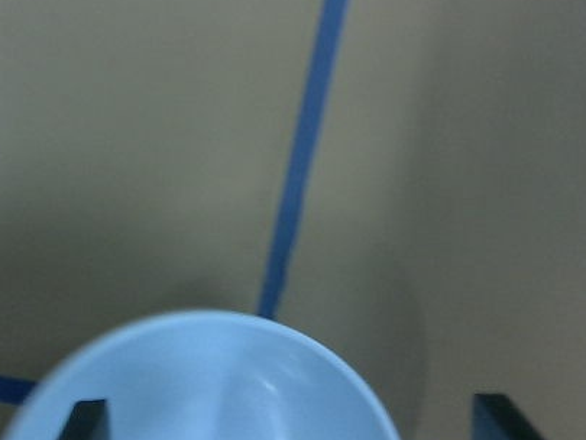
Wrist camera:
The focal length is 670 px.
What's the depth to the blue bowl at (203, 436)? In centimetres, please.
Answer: 26.9
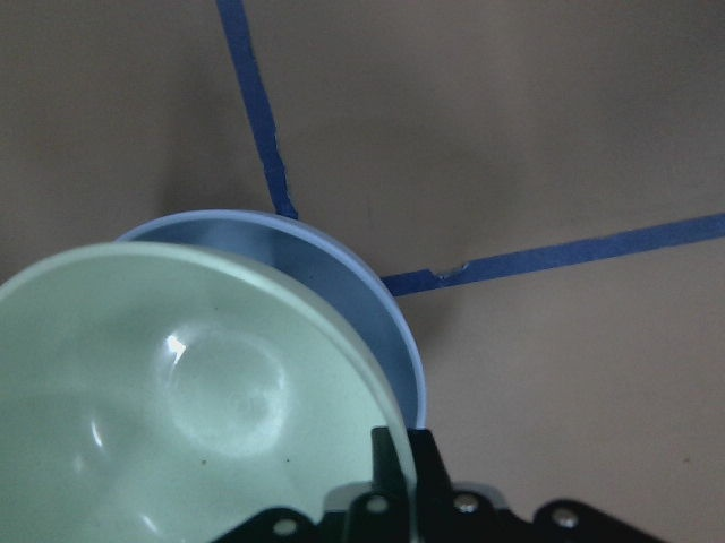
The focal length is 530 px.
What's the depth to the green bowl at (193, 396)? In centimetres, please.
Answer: 20.2
